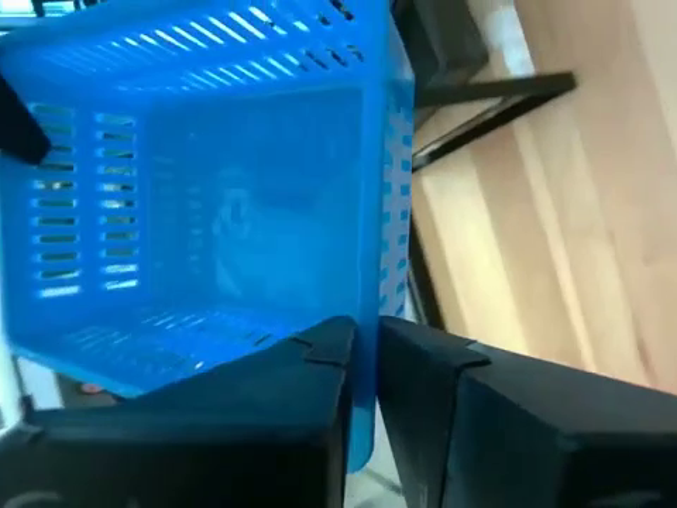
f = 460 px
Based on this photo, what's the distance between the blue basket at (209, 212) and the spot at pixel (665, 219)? 9.8 inches
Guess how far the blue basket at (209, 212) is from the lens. 7.5 inches
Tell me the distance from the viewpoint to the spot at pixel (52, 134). 6.6 inches
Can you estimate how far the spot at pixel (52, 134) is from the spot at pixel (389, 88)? 5.5 inches
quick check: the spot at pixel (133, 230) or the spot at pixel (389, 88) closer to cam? the spot at pixel (389, 88)
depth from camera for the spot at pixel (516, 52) 10.7 inches
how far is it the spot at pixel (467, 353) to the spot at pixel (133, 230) 6.7 inches
